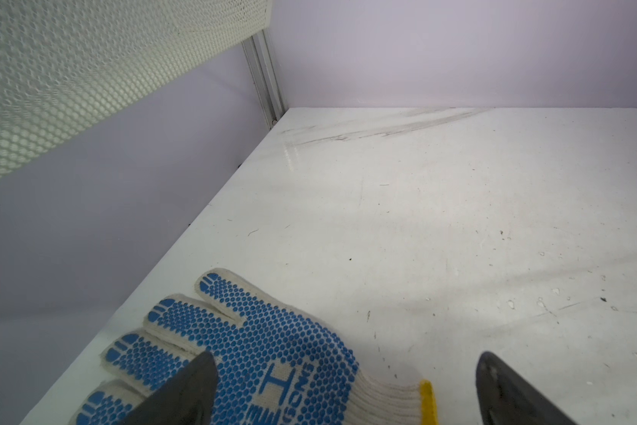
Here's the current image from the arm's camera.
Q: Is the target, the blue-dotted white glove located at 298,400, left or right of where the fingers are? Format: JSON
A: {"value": "left"}
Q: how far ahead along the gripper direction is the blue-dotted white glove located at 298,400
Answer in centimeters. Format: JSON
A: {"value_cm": 2.8}
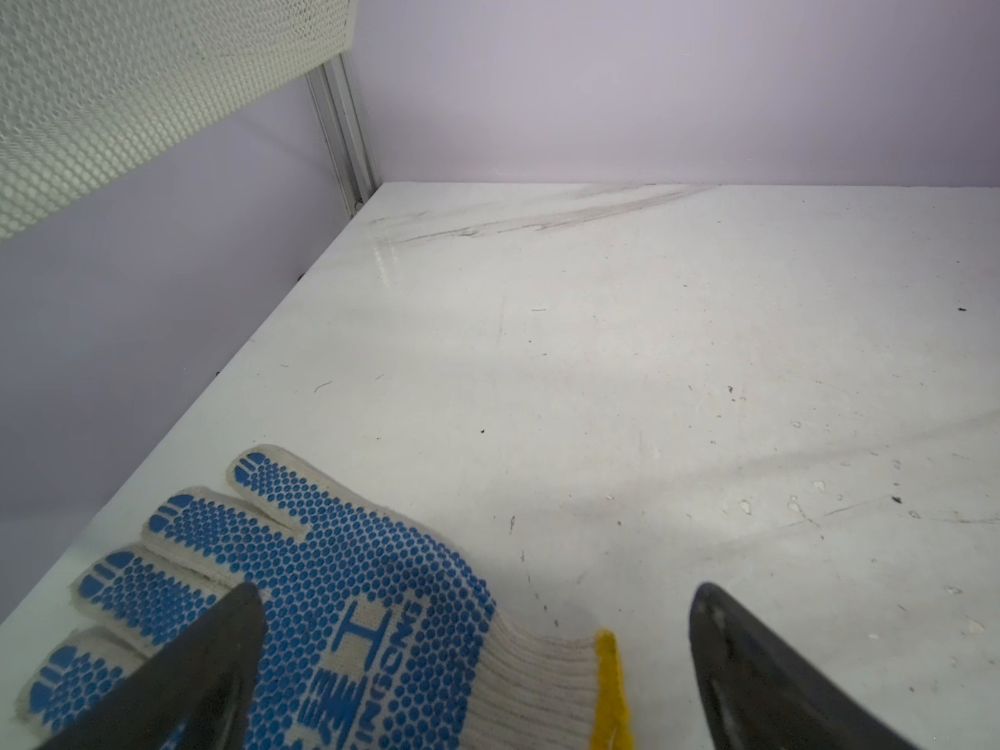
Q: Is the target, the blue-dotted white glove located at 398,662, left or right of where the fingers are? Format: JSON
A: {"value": "left"}
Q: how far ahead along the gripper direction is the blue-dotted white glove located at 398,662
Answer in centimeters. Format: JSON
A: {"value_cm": 2.8}
